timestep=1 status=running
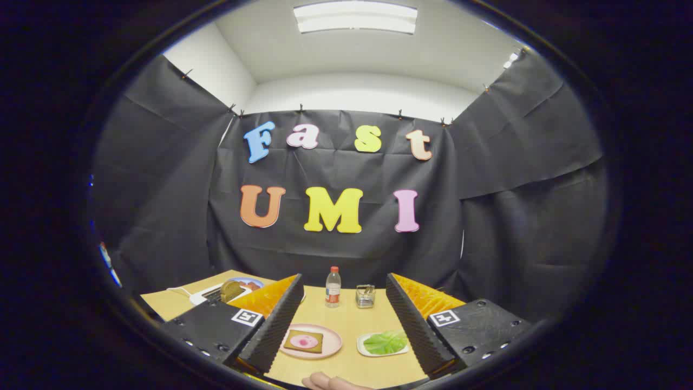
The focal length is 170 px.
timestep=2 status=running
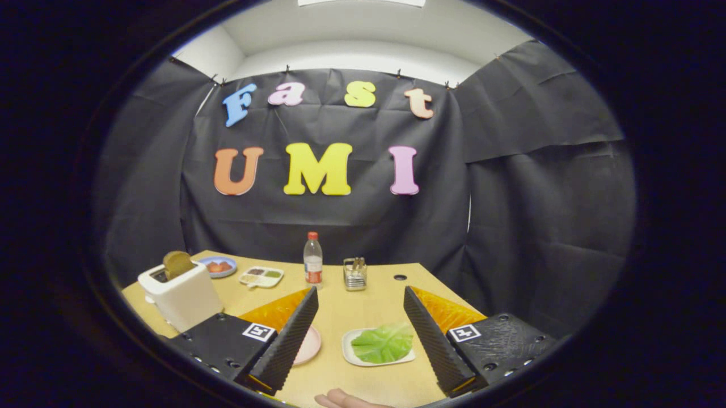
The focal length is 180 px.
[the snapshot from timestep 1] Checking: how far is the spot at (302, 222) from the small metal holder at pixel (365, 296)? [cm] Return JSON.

{"value_cm": 61.9}

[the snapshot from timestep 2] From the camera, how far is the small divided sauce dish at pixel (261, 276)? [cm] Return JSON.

{"value_cm": 55.9}

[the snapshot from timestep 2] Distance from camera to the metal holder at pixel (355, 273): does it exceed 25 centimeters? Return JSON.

{"value": true}

